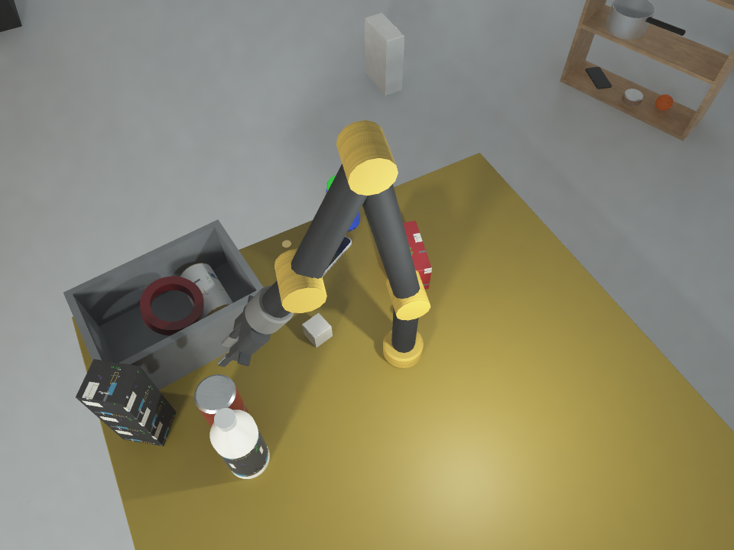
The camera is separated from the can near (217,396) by 0.894 m.
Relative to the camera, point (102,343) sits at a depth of 1.028 m.
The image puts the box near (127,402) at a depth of 0.825 m.
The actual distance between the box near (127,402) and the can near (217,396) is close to 0.132 m.
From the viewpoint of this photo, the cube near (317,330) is 1.052 m away.
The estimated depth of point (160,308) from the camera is 1.124 m.
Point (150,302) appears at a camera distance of 1.015 m.
